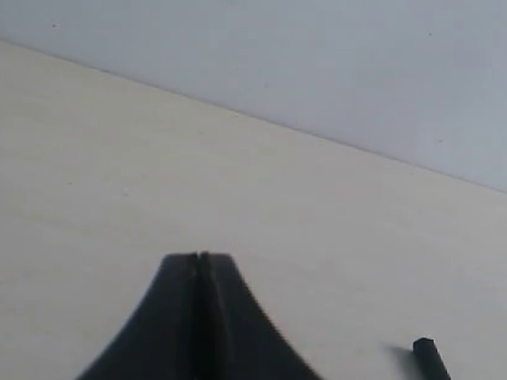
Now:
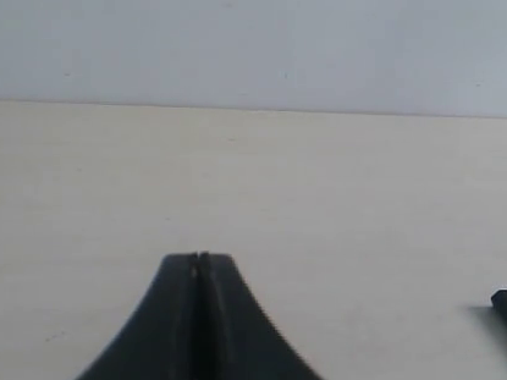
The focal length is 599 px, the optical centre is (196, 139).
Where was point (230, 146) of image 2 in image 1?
[197, 140]
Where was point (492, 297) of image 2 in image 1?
[414, 343]
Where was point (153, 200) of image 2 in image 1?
[113, 176]
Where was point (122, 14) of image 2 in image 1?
out of view
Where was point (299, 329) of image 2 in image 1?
hidden
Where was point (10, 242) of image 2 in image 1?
out of view
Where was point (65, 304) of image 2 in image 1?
[6, 258]
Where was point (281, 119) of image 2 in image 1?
[251, 126]
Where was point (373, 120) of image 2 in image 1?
[336, 149]
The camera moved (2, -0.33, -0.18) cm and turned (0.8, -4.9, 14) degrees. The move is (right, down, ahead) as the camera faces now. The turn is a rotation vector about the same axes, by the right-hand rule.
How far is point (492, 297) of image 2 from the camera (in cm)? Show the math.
In image 1: (414, 343)
Lens distortion: small
Corrected for the turn = (414, 343) rotated by (-0.8, 4.9, -14) degrees = (521, 293)
Parallax in x = 521 - 492 = 29 px
Pixels from centre = 521 - 196 = 325 px
Depth = (focal length * move right - pixels from centre * move ahead) / parallax = (599 * 2 - 325 * (-0.18)) / 29 = (1198 - (-58.5)) / 29 = 1256.5 / 29 = 43.3 cm
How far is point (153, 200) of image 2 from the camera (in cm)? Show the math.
In image 1: (113, 176)
Lens distortion: small
Corrected for the turn = (113, 176) rotated by (-0.8, 4.9, -14) degrees = (176, 197)
Parallax in x = 176 - 153 = 23 px
Pixels from centre = 176 - 196 = -20 px
Depth = (focal length * move right - pixels from centre * move ahead) / parallax = (599 * 2 - (-20) * (-0.18)) / 23 = (1198 - 3.6) / 23 = 1194.4 / 23 = 51.9 cm
